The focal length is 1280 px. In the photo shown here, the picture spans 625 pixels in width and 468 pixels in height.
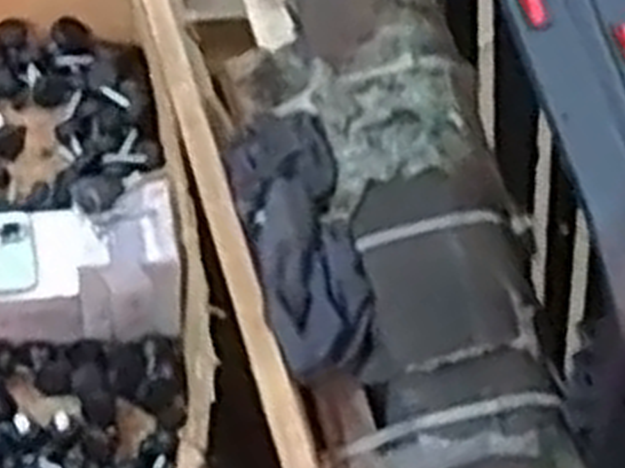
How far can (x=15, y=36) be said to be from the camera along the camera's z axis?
3.949 feet

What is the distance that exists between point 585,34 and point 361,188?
0.223m

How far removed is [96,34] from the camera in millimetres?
1211

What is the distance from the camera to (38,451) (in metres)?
0.955

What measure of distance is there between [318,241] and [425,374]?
5.14 inches

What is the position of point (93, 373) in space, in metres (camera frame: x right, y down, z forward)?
(-0.176, 0.113, 1.020)

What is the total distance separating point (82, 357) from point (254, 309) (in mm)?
208

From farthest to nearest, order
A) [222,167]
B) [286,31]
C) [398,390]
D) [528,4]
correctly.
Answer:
[286,31] → [222,167] → [398,390] → [528,4]

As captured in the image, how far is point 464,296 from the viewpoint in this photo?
88.3 cm

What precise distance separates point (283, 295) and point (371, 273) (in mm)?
68

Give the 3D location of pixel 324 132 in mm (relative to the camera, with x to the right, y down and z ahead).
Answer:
(8, -77, 984)

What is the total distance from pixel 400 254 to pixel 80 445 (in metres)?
0.284

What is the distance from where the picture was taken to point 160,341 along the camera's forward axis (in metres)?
1.030

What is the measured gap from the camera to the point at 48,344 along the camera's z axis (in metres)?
1.032

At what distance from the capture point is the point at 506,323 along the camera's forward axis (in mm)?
874

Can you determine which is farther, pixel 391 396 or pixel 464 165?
pixel 464 165

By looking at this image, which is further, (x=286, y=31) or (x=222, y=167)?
(x=286, y=31)

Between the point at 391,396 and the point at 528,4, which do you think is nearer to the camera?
the point at 528,4

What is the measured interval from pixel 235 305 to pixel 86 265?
0.456ft

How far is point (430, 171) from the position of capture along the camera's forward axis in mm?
941

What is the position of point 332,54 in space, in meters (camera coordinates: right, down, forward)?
(0.015, -0.142, 1.025)

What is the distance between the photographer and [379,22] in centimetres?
102.8

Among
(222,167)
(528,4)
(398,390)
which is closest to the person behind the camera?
(528,4)
